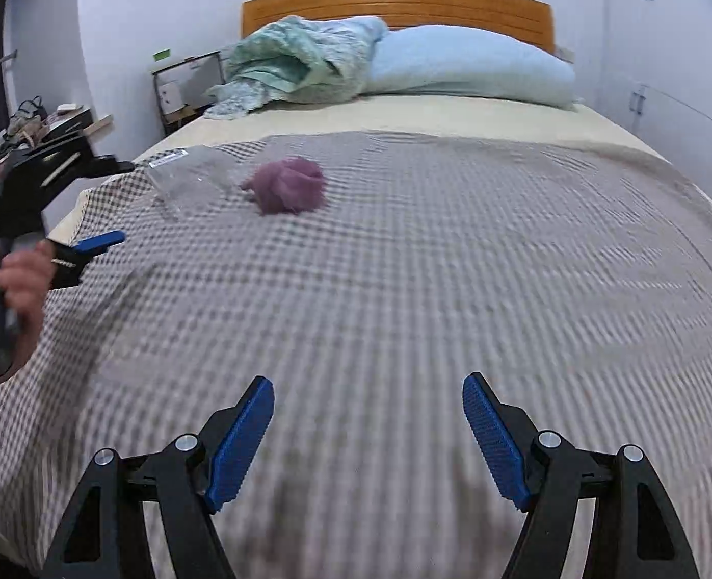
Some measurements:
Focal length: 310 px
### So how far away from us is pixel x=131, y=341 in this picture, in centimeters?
20.4 centimeters

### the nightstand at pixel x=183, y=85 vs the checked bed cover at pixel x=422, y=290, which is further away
The nightstand

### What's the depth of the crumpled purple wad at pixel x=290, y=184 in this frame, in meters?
0.292 meters

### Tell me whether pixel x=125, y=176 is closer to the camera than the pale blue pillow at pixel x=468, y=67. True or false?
True

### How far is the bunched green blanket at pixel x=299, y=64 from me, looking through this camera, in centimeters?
74.7 centimeters

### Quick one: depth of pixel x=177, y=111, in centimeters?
130.2 centimeters

